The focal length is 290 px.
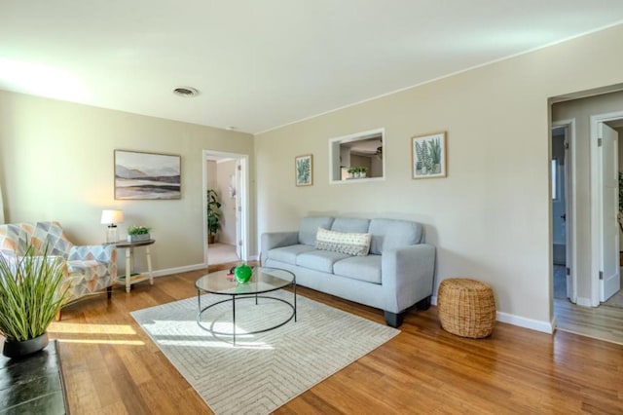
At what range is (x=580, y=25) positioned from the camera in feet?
6.98

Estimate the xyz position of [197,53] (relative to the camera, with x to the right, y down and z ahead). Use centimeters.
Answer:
(-98, -133, 247)

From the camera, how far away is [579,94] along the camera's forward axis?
234 centimetres

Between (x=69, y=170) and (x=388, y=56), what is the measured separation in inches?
158

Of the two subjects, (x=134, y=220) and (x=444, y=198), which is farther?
(x=134, y=220)

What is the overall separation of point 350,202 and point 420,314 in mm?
1644

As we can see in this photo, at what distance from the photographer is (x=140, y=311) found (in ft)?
9.82

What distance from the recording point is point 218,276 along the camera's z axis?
293cm

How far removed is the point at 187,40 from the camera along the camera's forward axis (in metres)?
2.28

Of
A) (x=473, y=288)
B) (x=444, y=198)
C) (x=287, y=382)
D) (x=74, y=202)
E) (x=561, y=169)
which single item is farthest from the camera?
(x=561, y=169)

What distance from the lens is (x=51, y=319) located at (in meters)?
1.41

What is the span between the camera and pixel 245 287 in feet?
8.34

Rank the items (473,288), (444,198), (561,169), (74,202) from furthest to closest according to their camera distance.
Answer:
(561,169) → (74,202) → (444,198) → (473,288)

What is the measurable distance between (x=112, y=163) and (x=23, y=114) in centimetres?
99

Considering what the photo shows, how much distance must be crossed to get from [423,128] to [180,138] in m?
3.62

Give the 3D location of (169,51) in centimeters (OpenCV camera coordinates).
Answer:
(-120, -132, 243)

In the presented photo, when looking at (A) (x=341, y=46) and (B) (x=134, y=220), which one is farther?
(B) (x=134, y=220)

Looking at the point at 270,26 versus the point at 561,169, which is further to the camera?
the point at 561,169

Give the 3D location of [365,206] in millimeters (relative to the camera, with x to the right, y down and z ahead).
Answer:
(702, -19, 3740)

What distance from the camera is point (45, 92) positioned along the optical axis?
334cm

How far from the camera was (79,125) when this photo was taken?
373 centimetres

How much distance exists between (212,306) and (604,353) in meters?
3.33

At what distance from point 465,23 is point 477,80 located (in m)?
0.83
